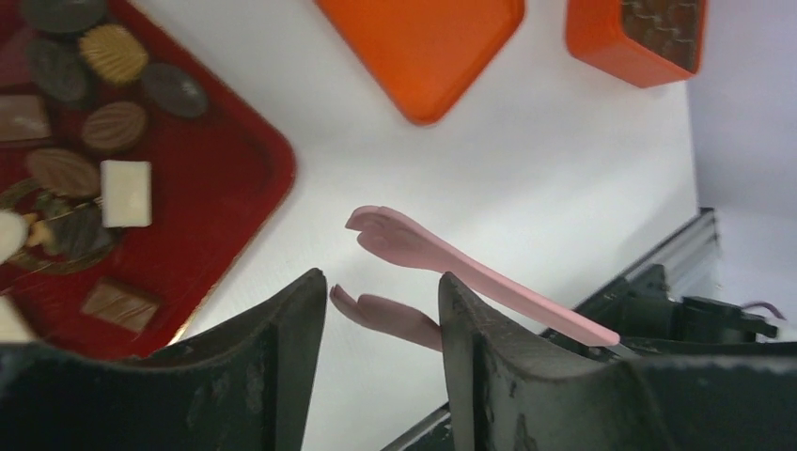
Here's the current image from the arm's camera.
**Question:** Left/right offset of the chocolate seen at x=175, y=91 with respect to the end effector? (Unit: centimeters) Use a full sentence.
**Answer:** The lateral offset of the chocolate seen at x=175, y=91 from the gripper fingertips is 12.4cm left.

**Question:** The gripper tips — how far from the orange compartment box seen at x=634, y=38? (Unit: centimeters) Use a full sentence.
**Answer:** The Euclidean distance from the gripper fingertips to the orange compartment box seen at x=634, y=38 is 44.3cm.

**Question:** Does the tray seen at x=220, y=155 lie closer than 38cm to the tips of the claw?
**Answer:** yes

**Question:** gripper pushed 5.9cm where it points... still short of the chocolate seen at x=175, y=91?
**Answer:** yes

